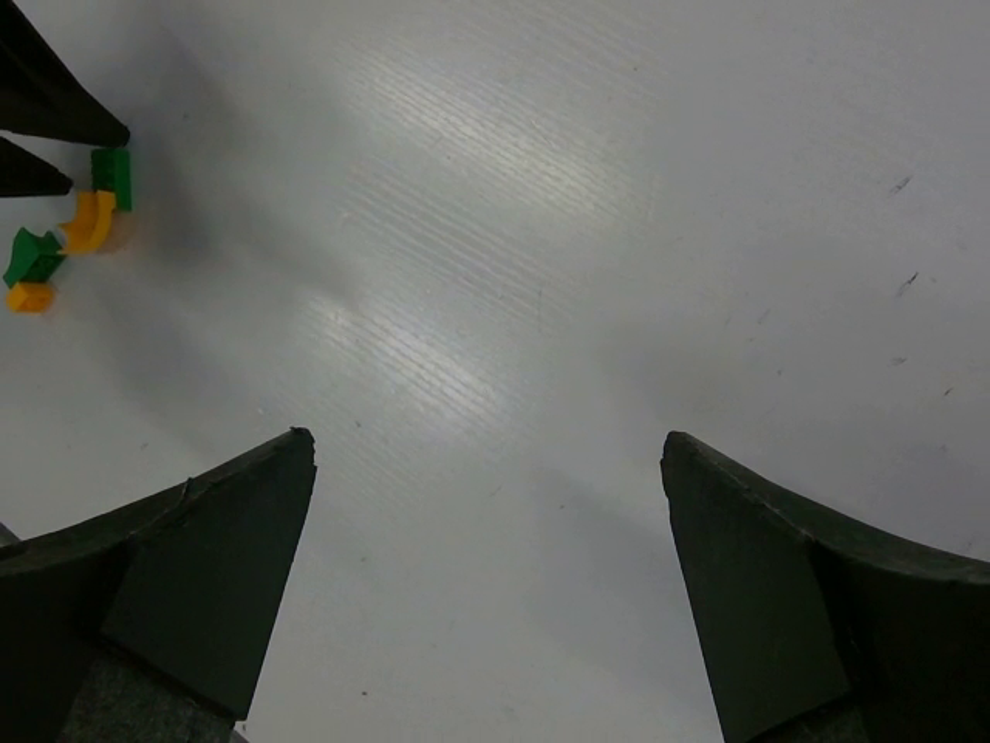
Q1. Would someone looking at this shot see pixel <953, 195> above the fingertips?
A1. Yes.

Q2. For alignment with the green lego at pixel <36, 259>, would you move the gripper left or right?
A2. Left.

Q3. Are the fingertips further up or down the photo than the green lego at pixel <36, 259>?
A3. Down.

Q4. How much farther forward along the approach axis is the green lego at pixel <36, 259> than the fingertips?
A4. 0.175 m.

